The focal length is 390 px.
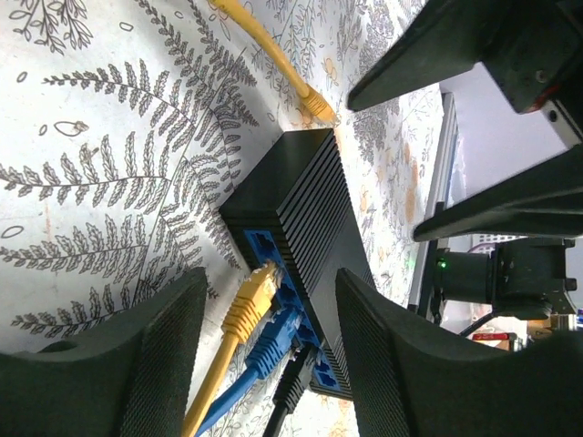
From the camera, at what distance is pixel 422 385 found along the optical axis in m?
0.06

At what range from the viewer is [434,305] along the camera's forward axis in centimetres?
48.2

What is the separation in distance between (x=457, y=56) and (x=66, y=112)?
18.1cm

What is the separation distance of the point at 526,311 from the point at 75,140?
1.533ft

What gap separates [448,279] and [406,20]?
0.30 m

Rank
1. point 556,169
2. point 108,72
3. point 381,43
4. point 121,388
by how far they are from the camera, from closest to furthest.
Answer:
point 121,388, point 108,72, point 556,169, point 381,43

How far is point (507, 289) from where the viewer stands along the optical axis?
44.1cm

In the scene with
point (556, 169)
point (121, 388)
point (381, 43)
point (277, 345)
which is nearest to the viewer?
point (121, 388)

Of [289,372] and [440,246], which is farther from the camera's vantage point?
[440,246]

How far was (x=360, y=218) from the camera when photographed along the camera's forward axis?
0.30 metres

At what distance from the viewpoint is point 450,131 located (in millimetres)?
641

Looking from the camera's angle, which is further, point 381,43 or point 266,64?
point 381,43

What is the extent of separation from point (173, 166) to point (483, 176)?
2.542 ft

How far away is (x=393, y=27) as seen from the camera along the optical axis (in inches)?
14.56

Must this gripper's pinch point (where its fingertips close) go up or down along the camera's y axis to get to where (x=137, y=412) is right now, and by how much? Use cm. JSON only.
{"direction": "down", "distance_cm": 1.8}

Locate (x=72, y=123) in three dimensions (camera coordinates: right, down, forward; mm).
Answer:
(-62, -27, 107)

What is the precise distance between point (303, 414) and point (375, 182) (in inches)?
7.48

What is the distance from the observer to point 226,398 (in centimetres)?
14.7

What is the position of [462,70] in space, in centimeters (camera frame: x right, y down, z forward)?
(9.1, -7.9, 21.3)

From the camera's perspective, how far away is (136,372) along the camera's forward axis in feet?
0.24

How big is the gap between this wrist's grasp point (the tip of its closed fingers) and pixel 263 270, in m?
0.02

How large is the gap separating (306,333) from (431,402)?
0.14 m

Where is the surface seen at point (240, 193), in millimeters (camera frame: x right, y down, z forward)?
(-22, -11, 167)

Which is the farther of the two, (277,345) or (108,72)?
(277,345)

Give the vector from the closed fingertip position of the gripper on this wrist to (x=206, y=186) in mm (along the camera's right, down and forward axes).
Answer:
(-26, -33, 6)

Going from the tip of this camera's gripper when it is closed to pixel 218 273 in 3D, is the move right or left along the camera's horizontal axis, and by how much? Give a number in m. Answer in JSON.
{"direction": "left", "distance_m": 0.022}

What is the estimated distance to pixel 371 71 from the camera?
0.19 meters
